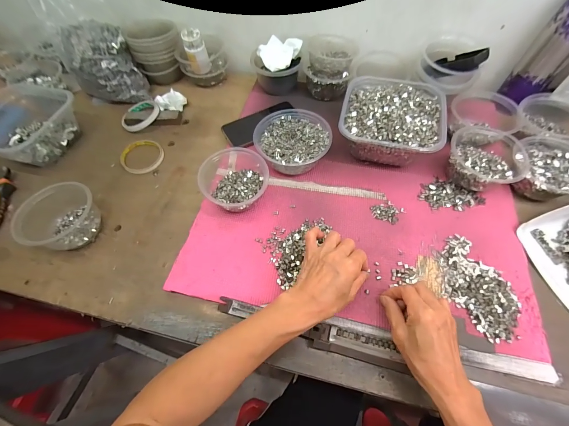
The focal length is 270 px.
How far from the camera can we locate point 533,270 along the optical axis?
0.400m

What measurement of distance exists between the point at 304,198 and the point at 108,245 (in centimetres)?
34.3

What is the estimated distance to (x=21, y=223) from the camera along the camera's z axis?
1.340 feet

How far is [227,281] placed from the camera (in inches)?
15.88

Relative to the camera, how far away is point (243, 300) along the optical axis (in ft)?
1.268

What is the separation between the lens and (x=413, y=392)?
0.338 meters

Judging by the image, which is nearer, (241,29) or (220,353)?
(220,353)

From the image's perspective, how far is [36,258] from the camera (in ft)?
1.461

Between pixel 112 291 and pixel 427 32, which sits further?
pixel 427 32

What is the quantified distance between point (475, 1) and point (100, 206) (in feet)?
2.519

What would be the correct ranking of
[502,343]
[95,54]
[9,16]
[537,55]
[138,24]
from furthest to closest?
1. [9,16]
2. [138,24]
3. [95,54]
4. [537,55]
5. [502,343]

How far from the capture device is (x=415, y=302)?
317 millimetres

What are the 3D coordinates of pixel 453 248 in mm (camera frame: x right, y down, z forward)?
(260, 55, 412)

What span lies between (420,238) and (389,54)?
1.318ft

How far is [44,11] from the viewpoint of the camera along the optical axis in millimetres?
500

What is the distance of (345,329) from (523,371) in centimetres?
21.8

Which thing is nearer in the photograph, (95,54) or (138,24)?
(95,54)

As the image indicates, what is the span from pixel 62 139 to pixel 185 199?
0.988 feet

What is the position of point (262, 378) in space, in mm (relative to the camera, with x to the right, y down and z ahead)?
(-76, 576, 931)

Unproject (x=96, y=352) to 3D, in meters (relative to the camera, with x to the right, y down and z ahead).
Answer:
(-0.593, 0.441, 0.845)

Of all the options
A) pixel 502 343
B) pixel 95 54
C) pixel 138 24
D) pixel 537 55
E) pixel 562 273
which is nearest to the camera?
pixel 502 343

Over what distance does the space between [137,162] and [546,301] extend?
72.8 centimetres

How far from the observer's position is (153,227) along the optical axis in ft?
1.539
